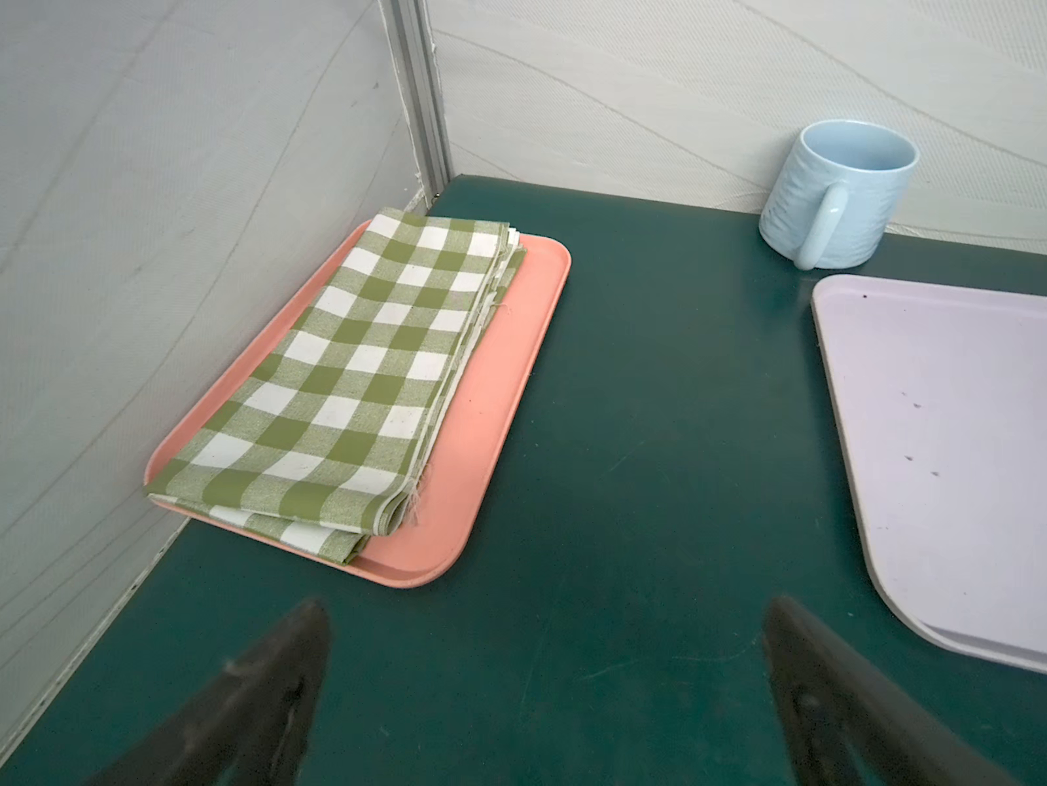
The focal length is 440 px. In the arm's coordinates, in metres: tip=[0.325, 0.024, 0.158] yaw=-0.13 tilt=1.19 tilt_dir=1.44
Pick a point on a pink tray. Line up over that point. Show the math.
Pink tray: pixel (487, 441)
Spot straight below the gripper: (552, 719)
Gap right in the picture ~ -0.041 m
Gap up in the picture ~ 0.142 m
Picture right, in the arm's axes = (cos(yaw), sin(yaw)) = (cos(-0.13), sin(-0.13)) = (0.992, -0.130)
Picture up, in the arm's axes = (-sin(yaw), cos(yaw)) = (0.130, 0.992)
Move = gap right * picture right + gap up * picture up = -0.041 * (0.992, -0.130) + 0.142 * (0.130, 0.992) = (-0.022, 0.146) m
Target = tip + move = (0.325, 0.024) + (-0.022, 0.146) = (0.303, 0.170) m
Length of the move = sqrt((-0.022)**2 + 0.146**2) = 0.148 m
Lined up already (within 0.02 m)? 0.148 >= 0.02, so no
